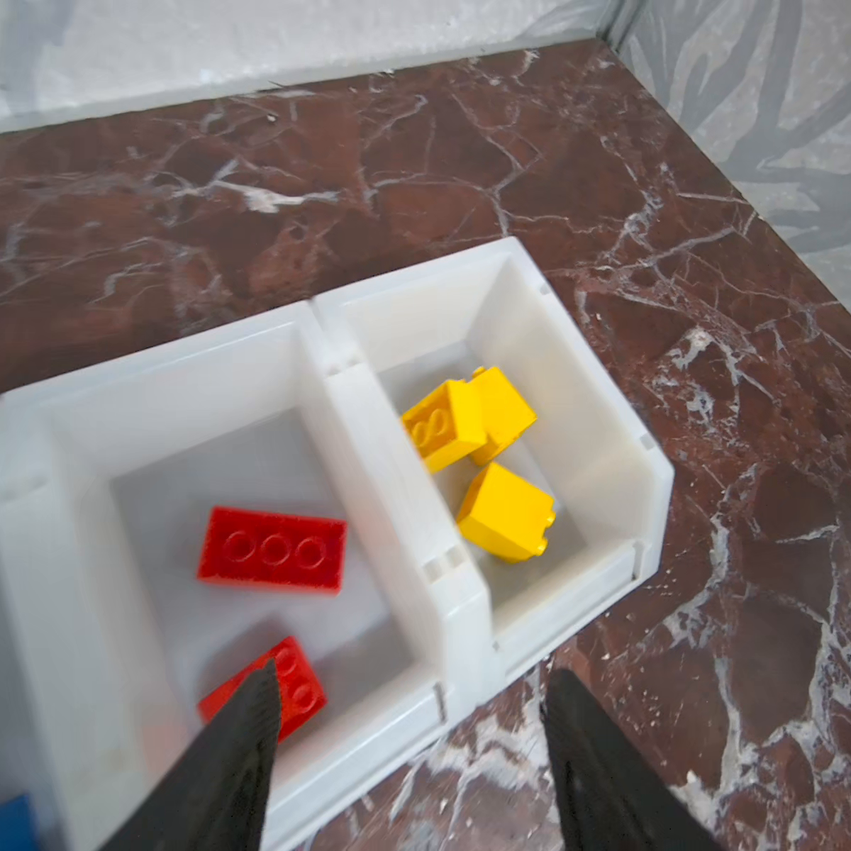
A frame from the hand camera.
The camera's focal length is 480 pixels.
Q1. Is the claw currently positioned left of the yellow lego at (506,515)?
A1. yes

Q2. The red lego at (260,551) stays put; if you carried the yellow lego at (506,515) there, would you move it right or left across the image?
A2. left

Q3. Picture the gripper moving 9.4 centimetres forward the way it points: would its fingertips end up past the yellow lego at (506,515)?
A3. no

